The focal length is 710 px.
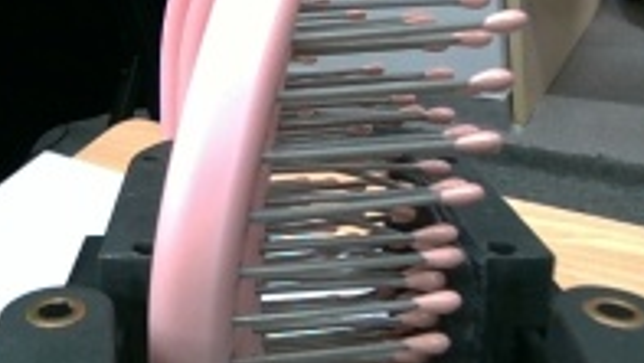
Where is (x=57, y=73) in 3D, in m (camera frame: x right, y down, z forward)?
(-0.623, -0.254, 1.602)

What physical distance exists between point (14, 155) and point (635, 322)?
166.6cm

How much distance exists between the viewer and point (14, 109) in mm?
1535

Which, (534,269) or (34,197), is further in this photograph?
(34,197)

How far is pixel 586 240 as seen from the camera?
0.460 m

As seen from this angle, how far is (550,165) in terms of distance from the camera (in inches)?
60.08

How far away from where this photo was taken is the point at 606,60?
1.804m

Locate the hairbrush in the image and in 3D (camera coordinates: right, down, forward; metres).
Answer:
(230,168), at (-0.009, -0.001, 0.070)

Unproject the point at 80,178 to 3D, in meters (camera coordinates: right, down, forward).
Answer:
(-0.206, -0.003, 0.584)

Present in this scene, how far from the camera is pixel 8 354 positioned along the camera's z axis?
0.063 m

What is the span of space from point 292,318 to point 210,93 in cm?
2.9

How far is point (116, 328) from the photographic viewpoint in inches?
2.81

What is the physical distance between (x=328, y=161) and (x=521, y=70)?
1541mm

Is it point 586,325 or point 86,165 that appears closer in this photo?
point 586,325

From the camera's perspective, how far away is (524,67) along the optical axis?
155.3 cm

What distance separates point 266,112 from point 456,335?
37 millimetres

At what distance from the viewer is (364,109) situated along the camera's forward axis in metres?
0.091

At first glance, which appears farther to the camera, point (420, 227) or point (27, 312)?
point (420, 227)
